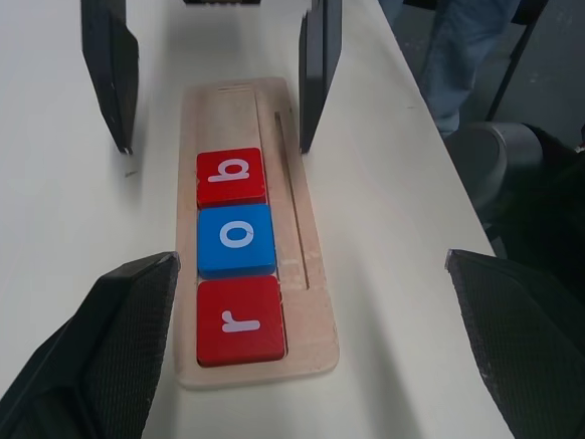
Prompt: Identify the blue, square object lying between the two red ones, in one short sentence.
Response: It is a block with the letter "o" on it.

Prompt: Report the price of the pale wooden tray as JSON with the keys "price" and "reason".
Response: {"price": null, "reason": "The price can't be told from the photo."}

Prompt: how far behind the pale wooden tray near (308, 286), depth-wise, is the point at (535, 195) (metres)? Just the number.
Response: 0.172

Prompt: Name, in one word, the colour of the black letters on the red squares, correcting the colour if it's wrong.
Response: White

